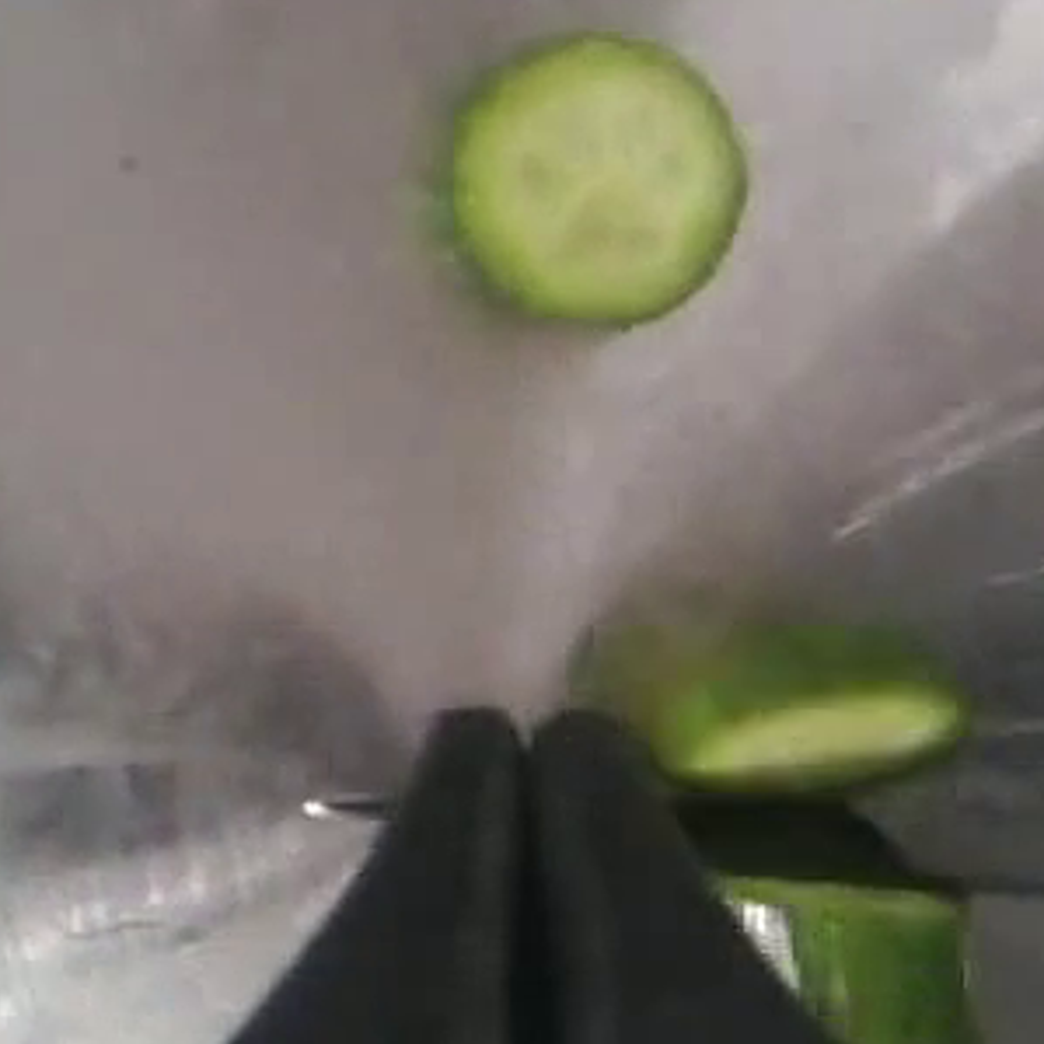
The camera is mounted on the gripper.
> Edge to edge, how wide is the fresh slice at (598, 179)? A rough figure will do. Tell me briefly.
In reality, the fresh slice at (598, 179) is 3 centimeters wide.
